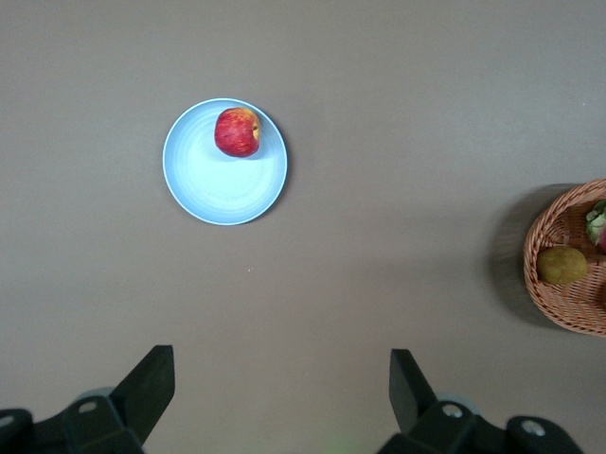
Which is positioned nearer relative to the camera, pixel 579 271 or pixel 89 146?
pixel 579 271

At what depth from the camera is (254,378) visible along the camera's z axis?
661mm

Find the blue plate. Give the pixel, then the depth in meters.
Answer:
(213, 184), 0.604 meters

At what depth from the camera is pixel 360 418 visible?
0.667 metres

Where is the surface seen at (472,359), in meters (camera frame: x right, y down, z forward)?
(0.296, 0.228, 0.646)

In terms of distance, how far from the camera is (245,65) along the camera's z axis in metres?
0.580

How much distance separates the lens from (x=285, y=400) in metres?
0.666

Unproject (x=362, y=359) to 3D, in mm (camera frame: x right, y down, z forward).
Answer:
(100, 229, 650)

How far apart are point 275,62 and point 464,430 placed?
0.585 m

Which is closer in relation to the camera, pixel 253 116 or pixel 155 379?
pixel 155 379

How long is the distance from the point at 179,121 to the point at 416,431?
0.578 metres

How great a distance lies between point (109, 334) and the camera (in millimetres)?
654

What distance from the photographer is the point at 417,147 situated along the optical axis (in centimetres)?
59.3

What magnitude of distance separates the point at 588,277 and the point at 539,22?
1.360 ft

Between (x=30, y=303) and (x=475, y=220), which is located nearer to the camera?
(x=475, y=220)

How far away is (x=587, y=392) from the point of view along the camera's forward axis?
0.649m

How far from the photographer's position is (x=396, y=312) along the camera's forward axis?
2.086ft

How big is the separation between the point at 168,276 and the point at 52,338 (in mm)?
249
